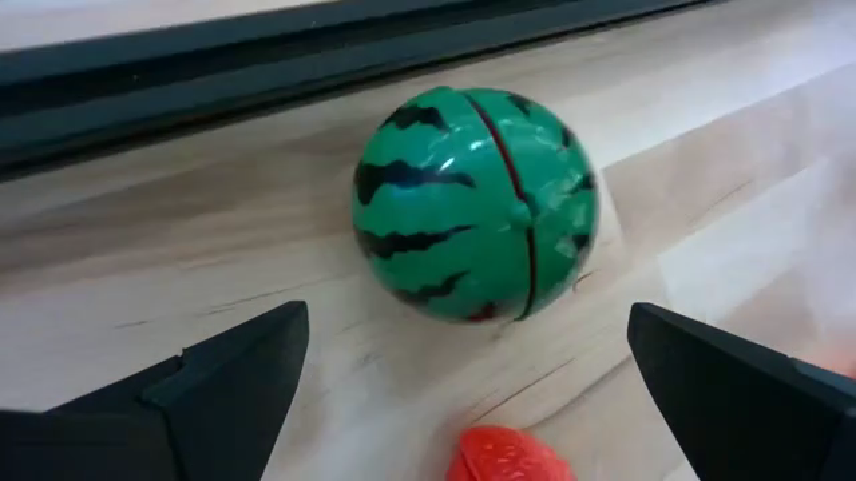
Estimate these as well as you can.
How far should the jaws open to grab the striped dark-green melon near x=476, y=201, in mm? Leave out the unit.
59
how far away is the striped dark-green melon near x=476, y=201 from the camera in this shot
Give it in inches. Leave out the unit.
3.6
